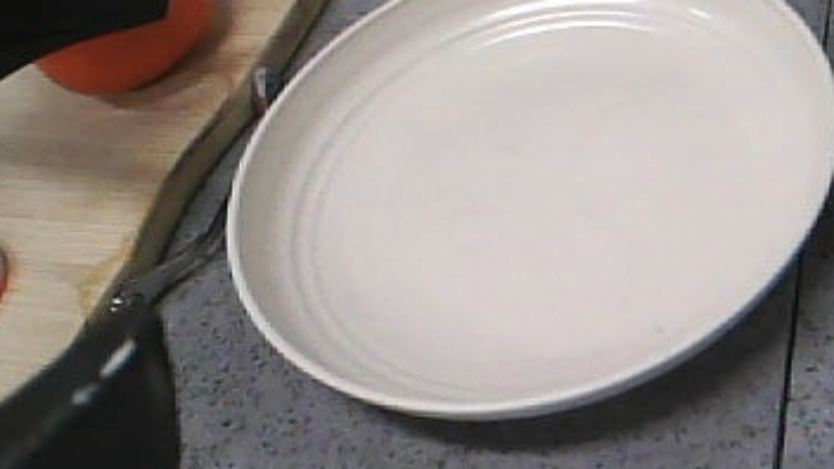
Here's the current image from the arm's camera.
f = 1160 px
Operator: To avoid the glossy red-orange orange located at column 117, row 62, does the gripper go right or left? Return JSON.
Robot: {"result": "right"}
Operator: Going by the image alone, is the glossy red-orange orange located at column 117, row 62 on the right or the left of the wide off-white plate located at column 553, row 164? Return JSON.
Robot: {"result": "left"}
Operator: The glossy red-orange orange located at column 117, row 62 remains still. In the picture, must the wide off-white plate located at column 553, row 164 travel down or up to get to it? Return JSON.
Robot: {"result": "up"}
